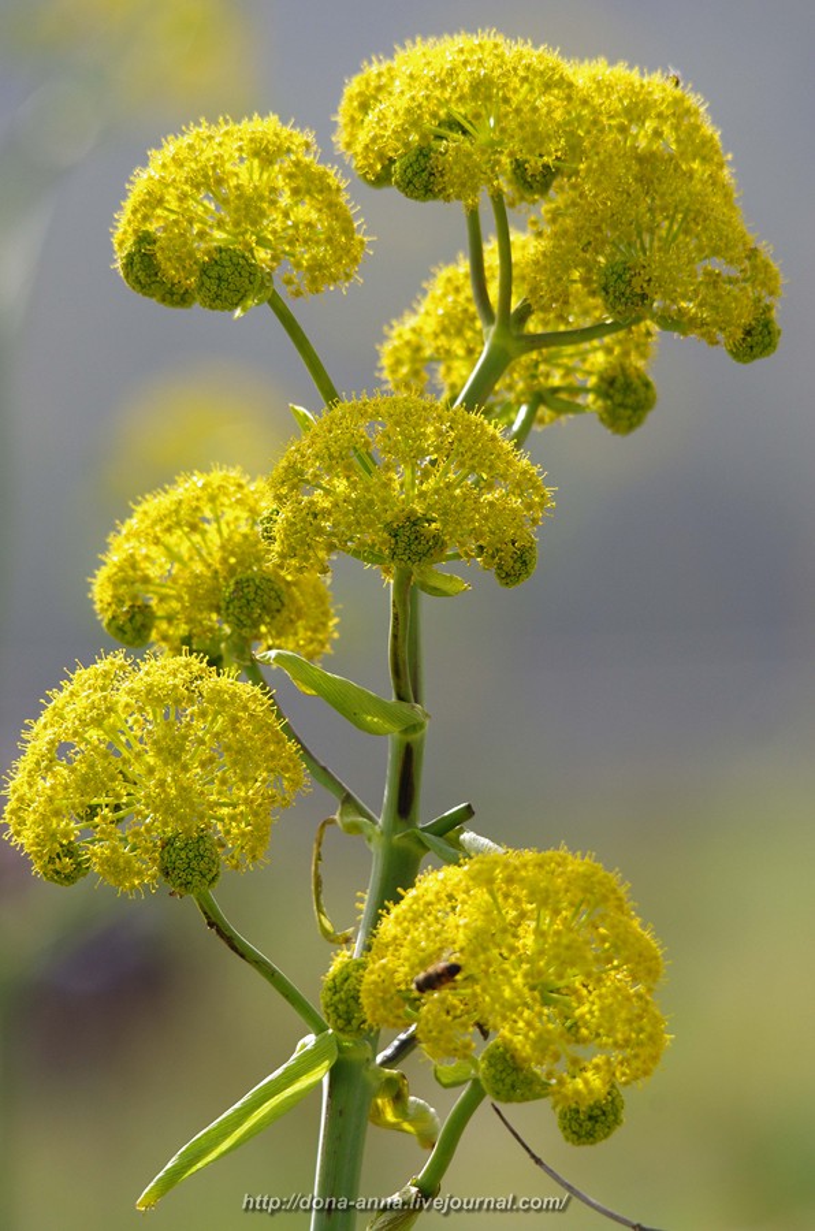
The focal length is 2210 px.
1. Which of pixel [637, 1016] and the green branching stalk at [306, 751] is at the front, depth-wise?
pixel [637, 1016]
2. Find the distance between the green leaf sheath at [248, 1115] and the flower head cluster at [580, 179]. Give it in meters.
around 0.261 m
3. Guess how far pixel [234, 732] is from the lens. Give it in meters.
around 0.563 m
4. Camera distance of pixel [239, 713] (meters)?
around 0.565 m
